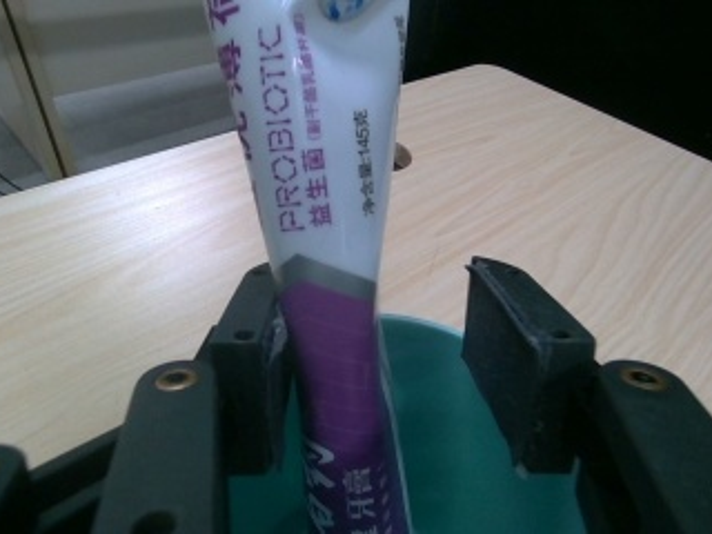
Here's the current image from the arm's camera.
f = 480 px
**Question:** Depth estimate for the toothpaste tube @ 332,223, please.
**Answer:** 0.073m.

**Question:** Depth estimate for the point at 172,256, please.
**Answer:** 0.268m.

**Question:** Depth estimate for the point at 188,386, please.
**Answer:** 0.066m.

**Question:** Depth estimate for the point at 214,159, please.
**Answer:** 0.343m.

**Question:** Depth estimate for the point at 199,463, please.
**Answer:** 0.053m.

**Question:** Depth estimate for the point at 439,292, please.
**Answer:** 0.276m.

